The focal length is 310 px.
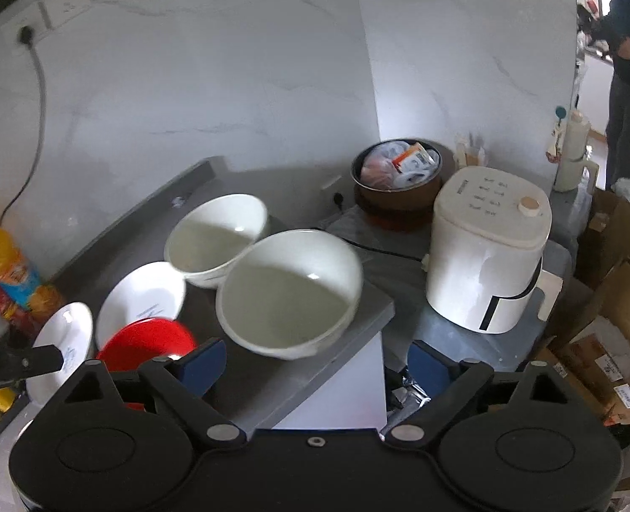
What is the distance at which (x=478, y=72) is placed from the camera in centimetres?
55.2

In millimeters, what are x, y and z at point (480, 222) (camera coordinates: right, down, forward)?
(233, -49, 397)

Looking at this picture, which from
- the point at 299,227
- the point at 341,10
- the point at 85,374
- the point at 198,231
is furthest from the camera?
the point at 299,227

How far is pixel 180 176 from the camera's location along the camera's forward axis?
1.943 ft

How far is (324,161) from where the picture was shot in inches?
33.24

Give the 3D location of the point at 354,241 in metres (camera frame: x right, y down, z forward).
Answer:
(0.093, -0.035, 0.741)

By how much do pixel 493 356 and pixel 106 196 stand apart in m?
0.796

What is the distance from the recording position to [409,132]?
2.734ft

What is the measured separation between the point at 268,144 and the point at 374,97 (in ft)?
1.242

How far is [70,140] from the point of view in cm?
40.9

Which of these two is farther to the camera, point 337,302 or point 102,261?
point 102,261

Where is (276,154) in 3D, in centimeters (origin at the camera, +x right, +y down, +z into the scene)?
(-9.3, -24.7, 73.4)

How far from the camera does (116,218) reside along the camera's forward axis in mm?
544

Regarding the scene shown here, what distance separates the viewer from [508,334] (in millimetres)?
495

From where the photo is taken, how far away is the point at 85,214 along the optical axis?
0.492m

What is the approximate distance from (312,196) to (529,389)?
2.765 feet

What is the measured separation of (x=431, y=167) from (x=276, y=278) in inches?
19.52

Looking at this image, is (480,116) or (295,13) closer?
(295,13)

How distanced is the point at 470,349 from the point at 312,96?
0.672 metres

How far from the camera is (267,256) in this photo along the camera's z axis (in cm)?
35.4

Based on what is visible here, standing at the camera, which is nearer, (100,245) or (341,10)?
(100,245)

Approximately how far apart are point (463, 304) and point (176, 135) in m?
0.626

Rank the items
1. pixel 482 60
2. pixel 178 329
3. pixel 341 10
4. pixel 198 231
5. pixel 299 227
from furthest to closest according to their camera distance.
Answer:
1. pixel 299 227
2. pixel 341 10
3. pixel 482 60
4. pixel 198 231
5. pixel 178 329
